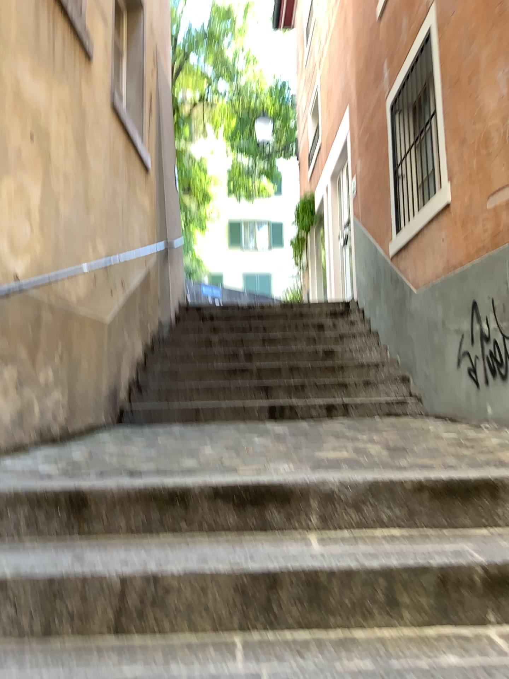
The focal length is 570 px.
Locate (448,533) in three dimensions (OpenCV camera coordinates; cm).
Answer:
(55, 55, 160)

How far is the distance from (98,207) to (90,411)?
1499 mm

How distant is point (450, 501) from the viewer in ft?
5.66

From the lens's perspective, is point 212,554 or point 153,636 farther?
point 212,554

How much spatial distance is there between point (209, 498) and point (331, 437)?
1138mm

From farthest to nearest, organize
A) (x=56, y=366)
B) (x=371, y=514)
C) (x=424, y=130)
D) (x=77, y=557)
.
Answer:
(x=424, y=130), (x=56, y=366), (x=371, y=514), (x=77, y=557)

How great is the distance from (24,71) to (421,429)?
2.68 metres

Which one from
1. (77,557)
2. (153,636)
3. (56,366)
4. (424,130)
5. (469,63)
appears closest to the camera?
(153,636)

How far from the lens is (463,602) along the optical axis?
1384 millimetres

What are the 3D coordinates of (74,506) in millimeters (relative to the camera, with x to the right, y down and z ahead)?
(-545, 508, 1702)

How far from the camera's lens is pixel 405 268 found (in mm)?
4836

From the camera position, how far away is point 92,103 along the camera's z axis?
400 cm

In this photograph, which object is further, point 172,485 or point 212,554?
point 172,485

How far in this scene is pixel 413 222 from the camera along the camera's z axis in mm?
4574

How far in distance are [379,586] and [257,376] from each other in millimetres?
3590

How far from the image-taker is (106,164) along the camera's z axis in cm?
438

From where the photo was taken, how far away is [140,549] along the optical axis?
1537 millimetres

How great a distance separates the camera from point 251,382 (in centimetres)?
484

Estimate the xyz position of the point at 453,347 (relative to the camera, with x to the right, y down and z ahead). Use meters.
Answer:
(1.26, 0.06, 3.60)

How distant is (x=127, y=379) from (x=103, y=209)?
140cm

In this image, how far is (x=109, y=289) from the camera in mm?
4219

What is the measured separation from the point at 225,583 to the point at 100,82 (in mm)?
3894
